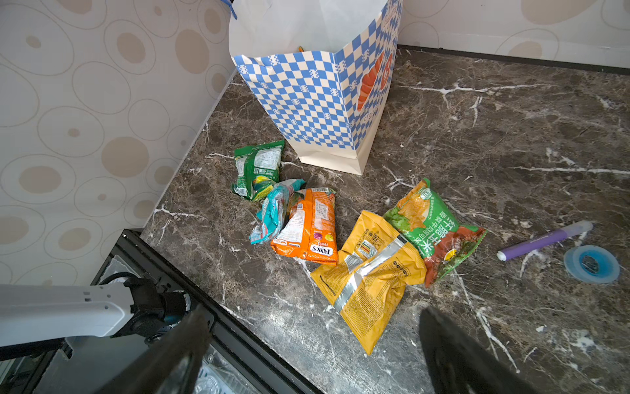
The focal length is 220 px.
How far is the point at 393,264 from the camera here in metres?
0.362

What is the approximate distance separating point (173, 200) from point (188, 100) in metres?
0.290

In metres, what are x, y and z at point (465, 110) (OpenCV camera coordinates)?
(0.316, -0.164, 0.458)

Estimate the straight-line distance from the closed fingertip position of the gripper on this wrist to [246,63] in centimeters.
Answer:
30.4

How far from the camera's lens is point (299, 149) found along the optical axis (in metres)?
0.472

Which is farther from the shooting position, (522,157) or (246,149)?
(246,149)

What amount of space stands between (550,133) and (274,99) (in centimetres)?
49.7

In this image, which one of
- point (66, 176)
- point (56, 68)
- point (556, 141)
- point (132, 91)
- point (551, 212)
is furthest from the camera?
point (132, 91)

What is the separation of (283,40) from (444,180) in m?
0.407

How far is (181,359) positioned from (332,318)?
0.380 m

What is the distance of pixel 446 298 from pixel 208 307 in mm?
479

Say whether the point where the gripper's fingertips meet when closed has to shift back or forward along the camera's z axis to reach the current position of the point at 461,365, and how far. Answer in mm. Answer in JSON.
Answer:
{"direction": "back", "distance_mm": 27}

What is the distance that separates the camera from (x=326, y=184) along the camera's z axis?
1.640 feet

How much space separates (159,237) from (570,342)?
2.750 feet

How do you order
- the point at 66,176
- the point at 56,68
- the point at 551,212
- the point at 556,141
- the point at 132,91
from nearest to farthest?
the point at 551,212
the point at 556,141
the point at 56,68
the point at 66,176
the point at 132,91

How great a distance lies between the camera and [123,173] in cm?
59.6

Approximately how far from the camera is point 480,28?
47.6 cm

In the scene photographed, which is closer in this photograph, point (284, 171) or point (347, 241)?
point (347, 241)

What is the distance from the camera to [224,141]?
636 millimetres

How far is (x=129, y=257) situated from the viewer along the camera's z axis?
23.71 inches

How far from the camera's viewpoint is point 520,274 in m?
0.352

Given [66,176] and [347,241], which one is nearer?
[347,241]

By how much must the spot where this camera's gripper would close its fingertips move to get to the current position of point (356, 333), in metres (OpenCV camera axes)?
(0.070, 0.161, 0.267)

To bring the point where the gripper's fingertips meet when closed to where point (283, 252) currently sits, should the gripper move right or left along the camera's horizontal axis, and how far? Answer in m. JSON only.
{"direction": "left", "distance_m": 0.061}

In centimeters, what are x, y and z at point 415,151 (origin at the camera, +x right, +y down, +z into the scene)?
(21.4, -8.5, 46.3)

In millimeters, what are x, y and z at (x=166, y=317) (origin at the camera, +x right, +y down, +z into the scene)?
(-295, 228, 443)

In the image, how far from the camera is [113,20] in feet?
1.595
